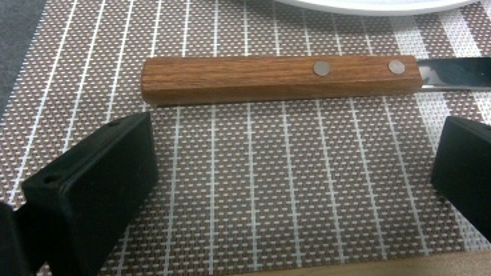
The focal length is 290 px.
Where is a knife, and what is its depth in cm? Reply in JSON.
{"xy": [184, 80], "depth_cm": 9.7}
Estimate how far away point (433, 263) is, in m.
0.083
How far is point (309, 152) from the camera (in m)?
0.099
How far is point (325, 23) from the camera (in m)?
0.124
